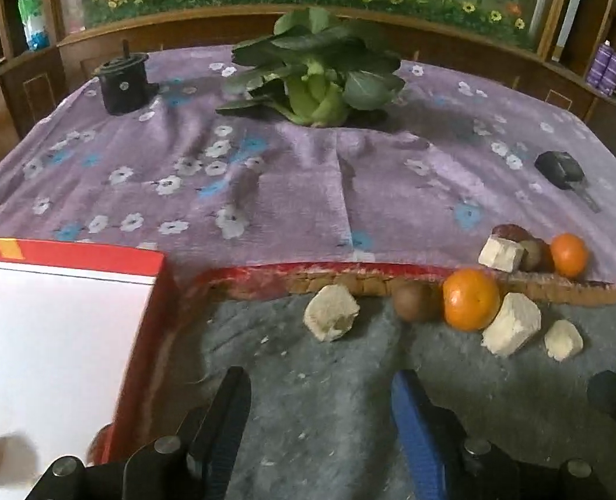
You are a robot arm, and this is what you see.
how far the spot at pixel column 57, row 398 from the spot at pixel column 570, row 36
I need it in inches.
73.4
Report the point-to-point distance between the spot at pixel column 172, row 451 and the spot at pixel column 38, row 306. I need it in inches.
7.2
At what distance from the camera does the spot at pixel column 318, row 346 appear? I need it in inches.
7.0
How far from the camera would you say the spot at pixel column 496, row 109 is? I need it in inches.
17.7
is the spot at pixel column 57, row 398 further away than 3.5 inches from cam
Yep
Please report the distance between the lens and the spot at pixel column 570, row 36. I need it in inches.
41.0
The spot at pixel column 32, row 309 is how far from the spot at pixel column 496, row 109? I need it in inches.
22.8
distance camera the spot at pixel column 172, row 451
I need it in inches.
2.7
